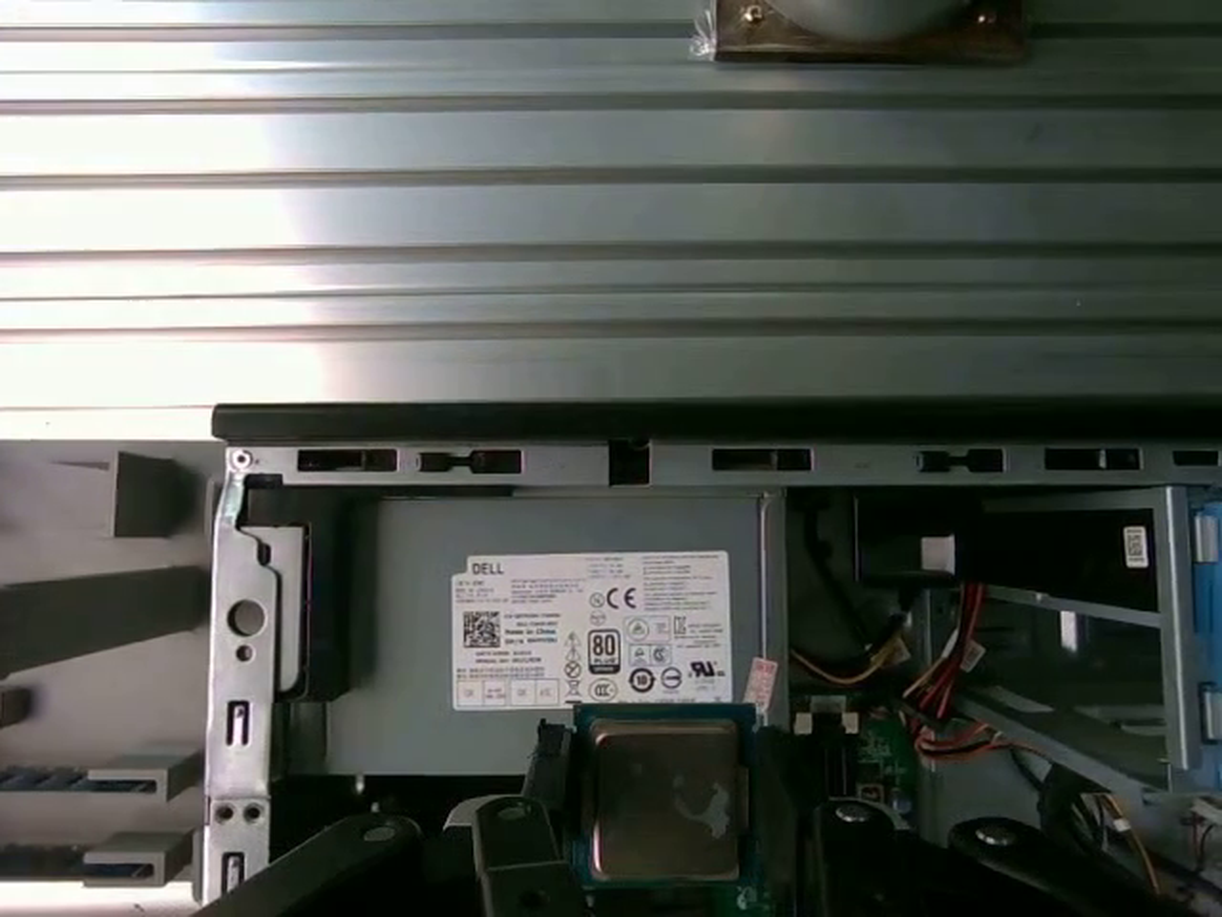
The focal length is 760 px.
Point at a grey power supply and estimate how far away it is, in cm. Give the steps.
Pixel: (573, 572)
Opposite edges: (353, 636), (785, 629)
Size in pixels = sqrt((785 - 353)**2 + (636 - 629)**2) = 432 px
Physical size ~ 12.0 cm
Distance = focal length * physical size / size in pixels = 760 * 12.0 / 432 = 21.1 cm
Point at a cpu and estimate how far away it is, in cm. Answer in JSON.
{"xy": [665, 799], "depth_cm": 15.1}
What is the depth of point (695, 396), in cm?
37.6
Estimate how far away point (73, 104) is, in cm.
38.5
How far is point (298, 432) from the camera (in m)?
0.20
